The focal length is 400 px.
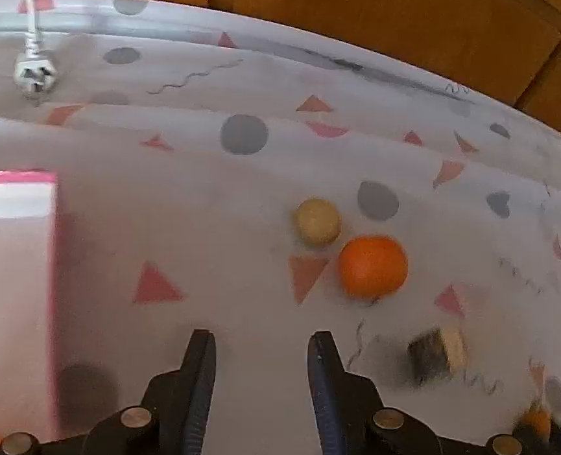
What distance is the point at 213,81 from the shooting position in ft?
0.963

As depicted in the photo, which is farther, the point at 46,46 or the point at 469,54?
the point at 469,54

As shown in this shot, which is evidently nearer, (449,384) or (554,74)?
(449,384)

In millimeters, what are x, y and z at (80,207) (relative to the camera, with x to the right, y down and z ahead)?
(-108, -11, 196)

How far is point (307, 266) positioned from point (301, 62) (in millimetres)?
209

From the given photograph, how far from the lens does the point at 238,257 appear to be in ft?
0.701

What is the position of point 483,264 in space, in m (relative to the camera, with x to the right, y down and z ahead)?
(0.156, 0.028, 0.276)

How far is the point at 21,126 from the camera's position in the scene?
19.6 cm

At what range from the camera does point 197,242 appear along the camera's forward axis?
210 millimetres

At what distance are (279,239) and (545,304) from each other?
0.235 metres

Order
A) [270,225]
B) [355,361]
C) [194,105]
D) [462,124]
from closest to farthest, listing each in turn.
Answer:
[355,361] < [270,225] < [194,105] < [462,124]

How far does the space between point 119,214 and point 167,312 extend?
6.1 centimetres

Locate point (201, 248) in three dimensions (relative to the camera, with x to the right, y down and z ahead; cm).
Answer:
(-4.2, 1.1, 20.9)

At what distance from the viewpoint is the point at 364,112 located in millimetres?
332

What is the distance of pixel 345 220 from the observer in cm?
25.4

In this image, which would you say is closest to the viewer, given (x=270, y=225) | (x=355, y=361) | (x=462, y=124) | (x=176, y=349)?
(x=176, y=349)

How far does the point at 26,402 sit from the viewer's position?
0.428ft

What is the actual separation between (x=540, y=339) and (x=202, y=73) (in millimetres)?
338

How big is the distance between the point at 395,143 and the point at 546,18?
0.288 m

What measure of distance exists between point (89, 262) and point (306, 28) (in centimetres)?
30.6

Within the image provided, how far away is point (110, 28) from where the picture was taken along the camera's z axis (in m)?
0.298

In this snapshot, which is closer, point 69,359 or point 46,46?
point 69,359

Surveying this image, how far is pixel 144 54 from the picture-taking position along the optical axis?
294mm
